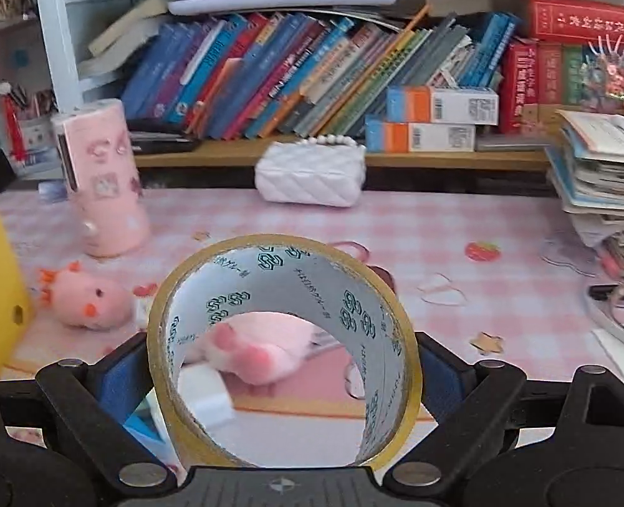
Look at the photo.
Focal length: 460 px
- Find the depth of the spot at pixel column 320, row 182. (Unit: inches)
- 20.4in.
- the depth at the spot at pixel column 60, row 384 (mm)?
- 78mm.
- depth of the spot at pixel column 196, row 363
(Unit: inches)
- 11.8in.
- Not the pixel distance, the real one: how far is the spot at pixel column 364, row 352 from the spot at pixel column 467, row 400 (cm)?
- 6.9cm.
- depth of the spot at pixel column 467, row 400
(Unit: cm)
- 7.9cm.
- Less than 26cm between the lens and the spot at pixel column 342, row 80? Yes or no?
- No.
